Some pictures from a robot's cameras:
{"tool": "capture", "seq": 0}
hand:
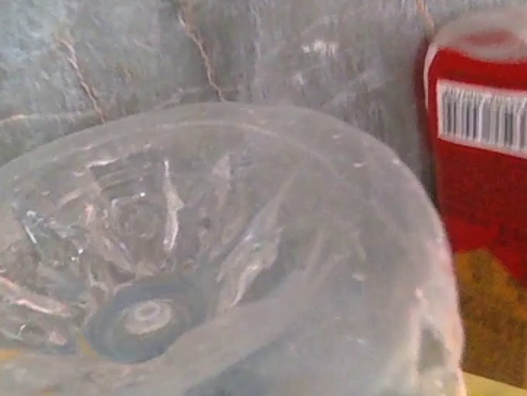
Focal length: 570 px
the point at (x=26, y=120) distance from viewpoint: 0.097 m
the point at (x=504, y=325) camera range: 0.124 m
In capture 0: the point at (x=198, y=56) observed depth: 0.109 m
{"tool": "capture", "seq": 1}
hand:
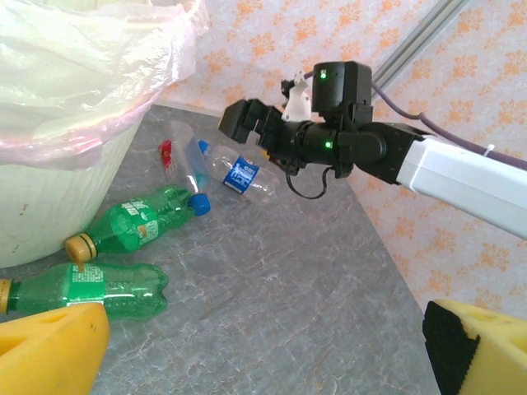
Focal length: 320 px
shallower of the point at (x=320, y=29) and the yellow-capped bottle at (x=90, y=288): The yellow-capped bottle at (x=90, y=288)
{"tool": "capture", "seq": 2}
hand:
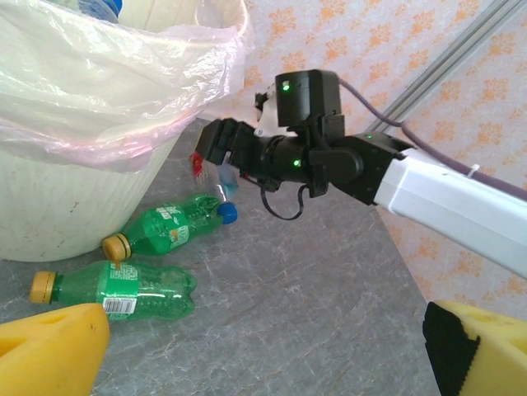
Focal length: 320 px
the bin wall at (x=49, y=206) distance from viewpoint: 0.271 m
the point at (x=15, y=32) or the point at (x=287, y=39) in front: The point at (x=15, y=32)
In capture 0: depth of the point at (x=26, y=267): 0.098 m
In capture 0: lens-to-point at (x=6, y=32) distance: 0.092 m
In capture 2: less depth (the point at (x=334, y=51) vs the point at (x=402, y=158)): The point at (x=402, y=158)
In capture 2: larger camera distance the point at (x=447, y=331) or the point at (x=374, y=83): The point at (x=374, y=83)
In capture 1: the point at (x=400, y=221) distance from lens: 0.786 m
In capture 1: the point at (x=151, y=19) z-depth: 0.171 m
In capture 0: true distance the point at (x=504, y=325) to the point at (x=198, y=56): 0.084 m
